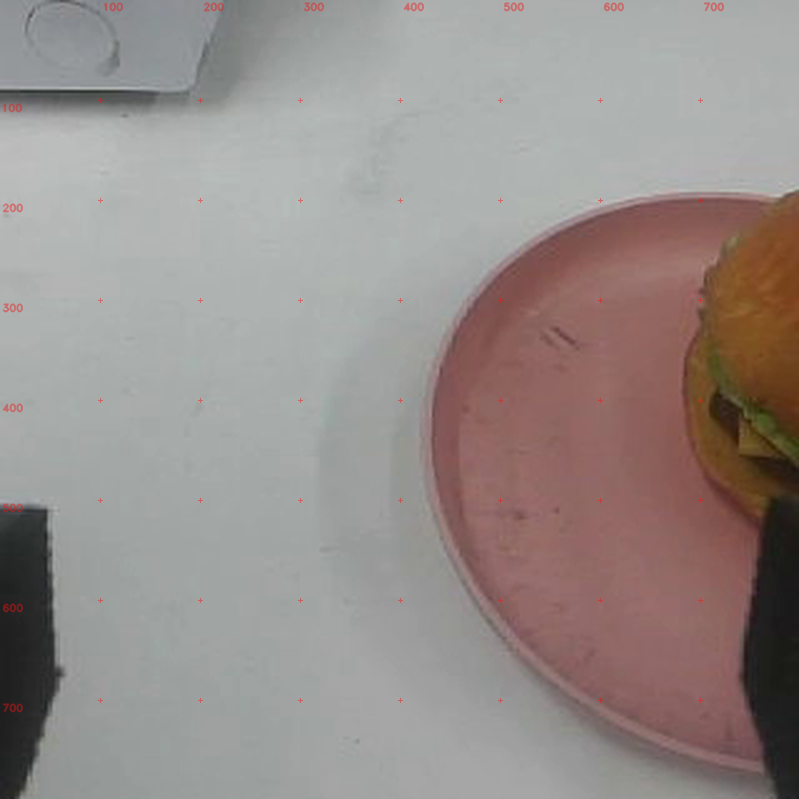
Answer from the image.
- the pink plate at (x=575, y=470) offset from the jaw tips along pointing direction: 0.260 m
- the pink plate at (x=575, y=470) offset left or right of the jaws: Right: 0.063 m
